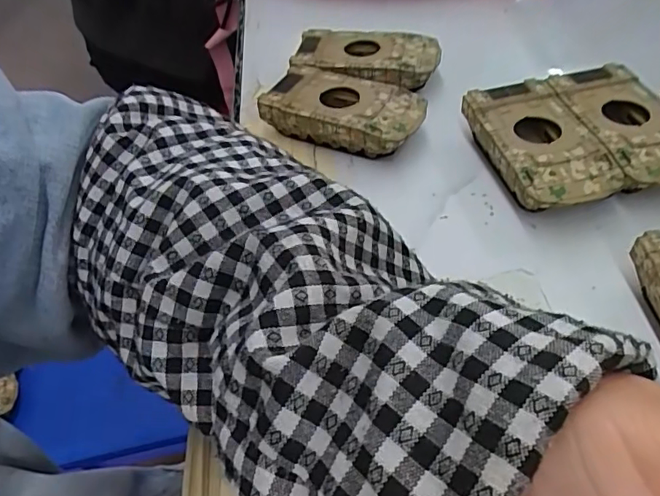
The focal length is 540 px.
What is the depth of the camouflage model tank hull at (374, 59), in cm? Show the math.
Endpoints: (301, 38), (438, 65)
Physical size ≈ 9.5 cm
Size in pixels = √((438 - 301)² + (65 - 38)²) = 140 px
Distance = focal length × physical size / size in pixels = 540 × 9.5 / 140 = 36.6 cm
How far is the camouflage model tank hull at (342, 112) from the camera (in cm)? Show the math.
Endpoints: (264, 92), (417, 129)
Physical size ≈ 9.7 cm
Size in pixels = √((417 - 264)² + (129 - 92)²) = 157 px
Distance = focal length × physical size / size in pixels = 540 × 9.7 / 157 = 33.4 cm
